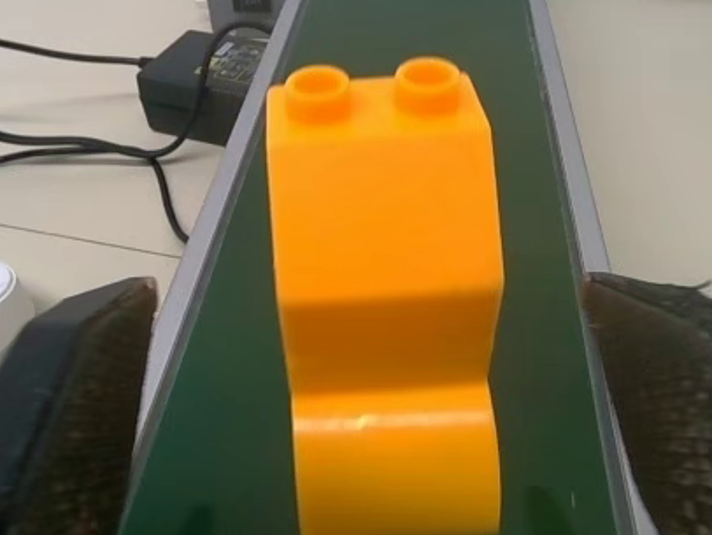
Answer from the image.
Which of these is closer to the viewer: pixel 342,20 or pixel 102,462?
Pixel 102,462
Is pixel 379,239 more remote from the camera than pixel 341,11? (yes/no)
No
Can you tell how much farther the camera is from pixel 418,500 than from pixel 697,455?
3.2 centimeters
Along the viewing direction, how far away is pixel 423,418?
10.5 centimeters
